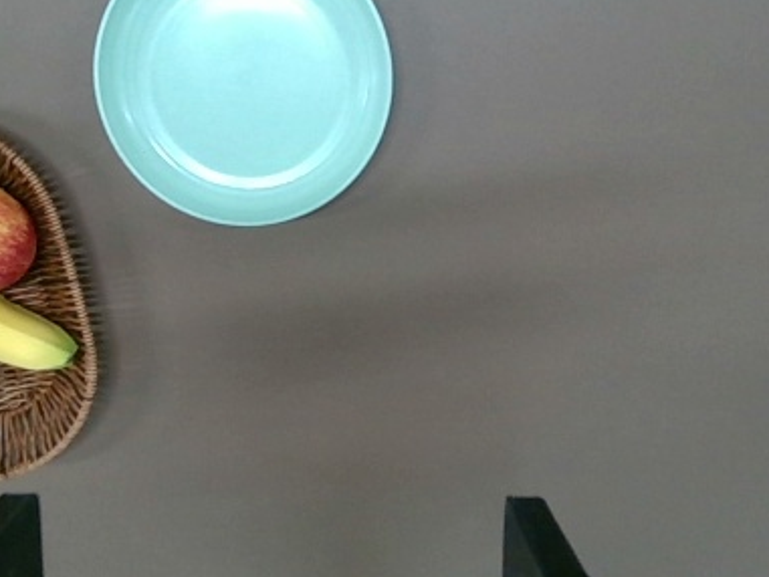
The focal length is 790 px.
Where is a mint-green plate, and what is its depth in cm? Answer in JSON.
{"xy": [241, 51], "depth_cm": 52.9}
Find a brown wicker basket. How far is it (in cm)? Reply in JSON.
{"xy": [29, 414], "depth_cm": 58.5}
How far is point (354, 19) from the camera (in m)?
0.514
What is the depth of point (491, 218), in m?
0.550
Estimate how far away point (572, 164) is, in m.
0.538
